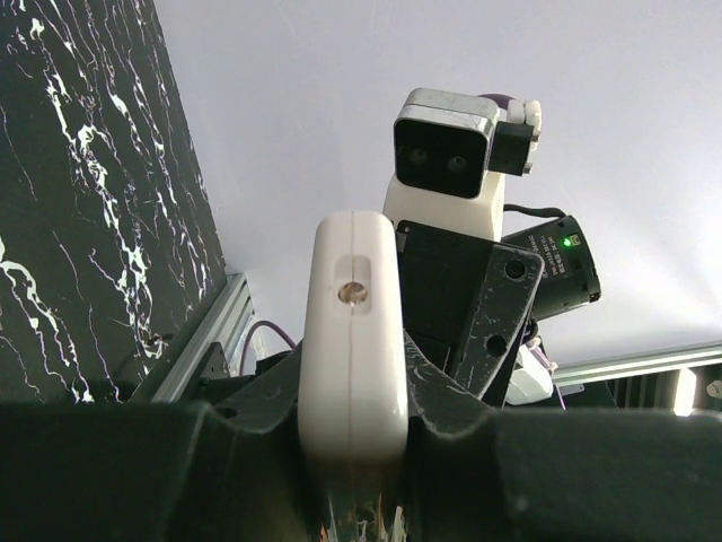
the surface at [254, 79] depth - 63.9 centimeters.
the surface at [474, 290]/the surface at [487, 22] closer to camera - The surface at [474, 290].
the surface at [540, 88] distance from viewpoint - 66.0 centimeters.
